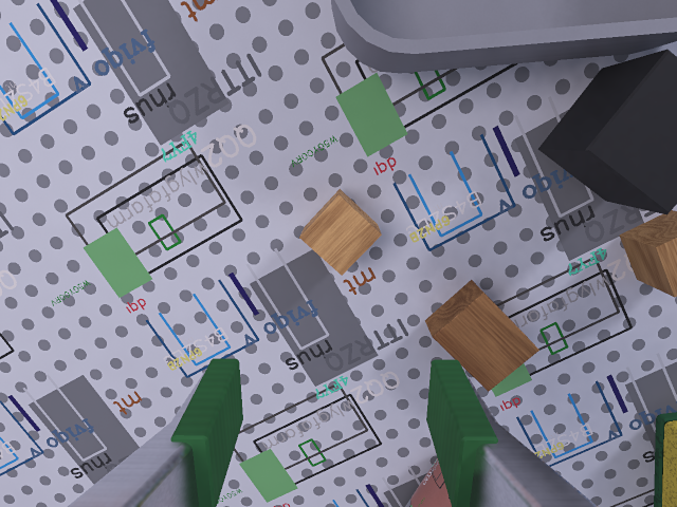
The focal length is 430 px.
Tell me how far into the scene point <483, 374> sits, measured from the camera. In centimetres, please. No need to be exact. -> 22 cm
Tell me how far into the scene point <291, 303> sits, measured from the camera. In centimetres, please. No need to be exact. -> 24 cm
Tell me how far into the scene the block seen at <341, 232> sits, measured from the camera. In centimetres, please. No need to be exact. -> 20 cm
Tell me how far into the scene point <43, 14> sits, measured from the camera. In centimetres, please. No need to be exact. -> 20 cm
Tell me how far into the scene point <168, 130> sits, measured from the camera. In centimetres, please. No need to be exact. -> 22 cm
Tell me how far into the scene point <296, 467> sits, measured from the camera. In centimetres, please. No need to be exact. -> 27 cm
